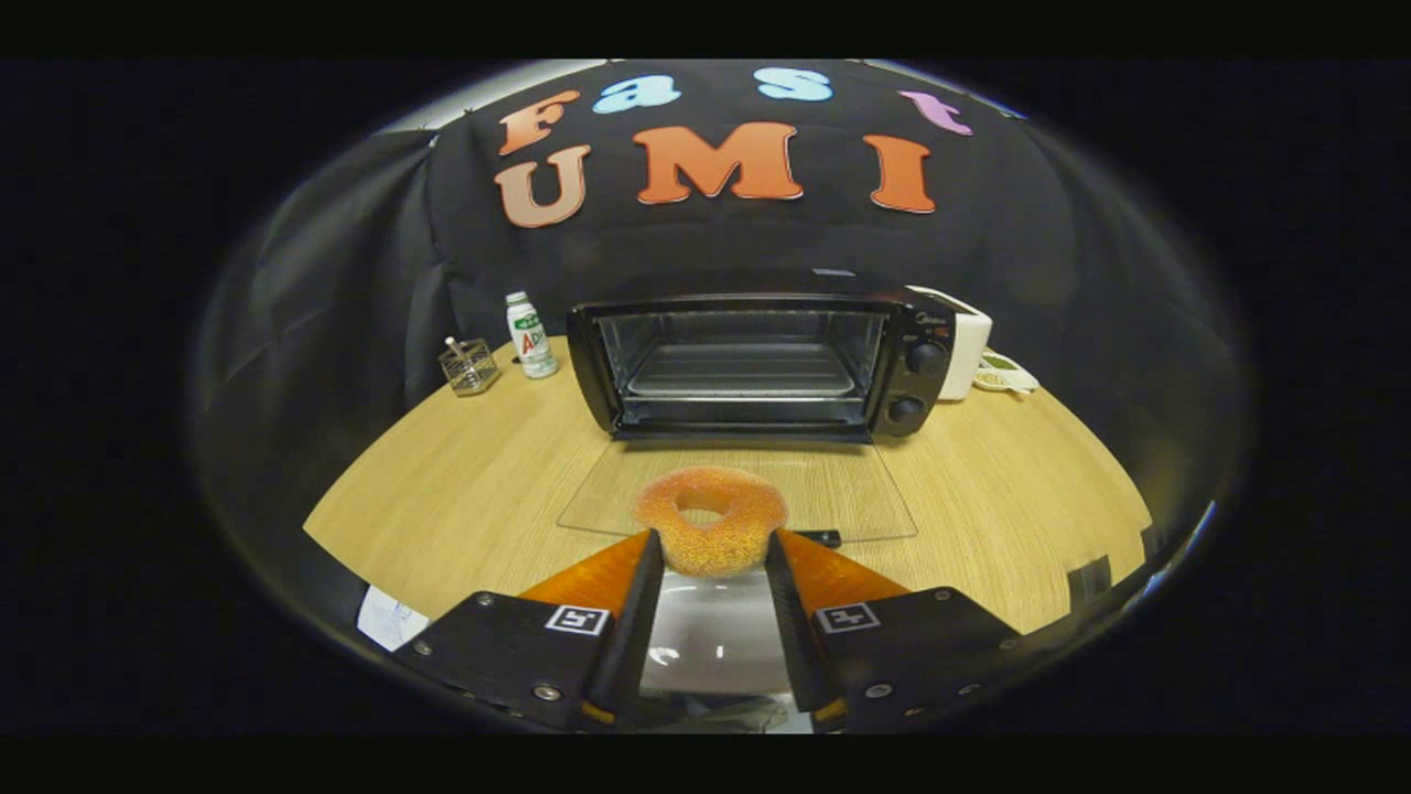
<question>would the doughnut travel farther from the camera or closer to it on its way to the small bottle?
(a) closer (b) farther</question>
<answer>b</answer>
<question>Is the doughnut less broad than 5 in?
(a) Yes (b) No</question>
<answer>a</answer>
<question>What 3D move in camera directions (left/right, up/down, forward/back) takes the doughnut near x=718, y=549 to the position of the black toaster oven near x=722, y=354?
(a) 0 in to the right / 6 in down / 13 in forward (b) 0 in to the right / 6 in up / 13 in forward</question>
<answer>b</answer>
<question>To reach the small bottle, which vertical direction in the picture must the doughnut travel?
(a) up (b) down</question>
<answer>a</answer>
